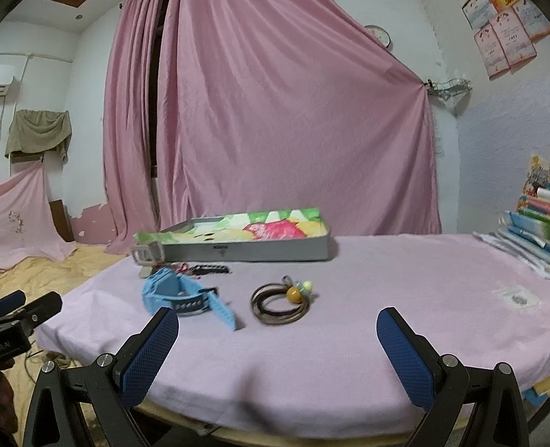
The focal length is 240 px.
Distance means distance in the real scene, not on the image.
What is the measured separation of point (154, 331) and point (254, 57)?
146.1 cm

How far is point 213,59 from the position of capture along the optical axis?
113.8 centimetres

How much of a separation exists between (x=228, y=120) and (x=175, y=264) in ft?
3.405

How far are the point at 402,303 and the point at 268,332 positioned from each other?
0.463ft

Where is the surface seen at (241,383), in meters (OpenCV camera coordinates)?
(-0.023, 0.108, 0.131)

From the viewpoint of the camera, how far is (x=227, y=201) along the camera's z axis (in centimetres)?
120.1

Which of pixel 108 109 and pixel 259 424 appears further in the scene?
pixel 108 109

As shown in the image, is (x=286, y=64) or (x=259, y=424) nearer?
(x=259, y=424)

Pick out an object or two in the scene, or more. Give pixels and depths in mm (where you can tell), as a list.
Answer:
- yellow bead [294,295]: 229 mm
- grey watch [147,254]: 323 mm
- small white card [515,298]
- light-blue watch [182,294]
- small black band [210,269]

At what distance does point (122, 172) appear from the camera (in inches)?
60.29

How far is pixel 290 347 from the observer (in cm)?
16.7

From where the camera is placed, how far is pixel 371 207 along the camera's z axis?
43.91 inches

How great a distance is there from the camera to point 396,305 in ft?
0.680

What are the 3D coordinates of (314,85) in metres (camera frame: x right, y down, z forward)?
(0.208, -0.740, 1.093)

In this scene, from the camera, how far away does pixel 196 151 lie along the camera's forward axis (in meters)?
1.185

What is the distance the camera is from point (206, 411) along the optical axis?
122 millimetres

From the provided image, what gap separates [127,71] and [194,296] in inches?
75.64

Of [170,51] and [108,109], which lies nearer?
[170,51]
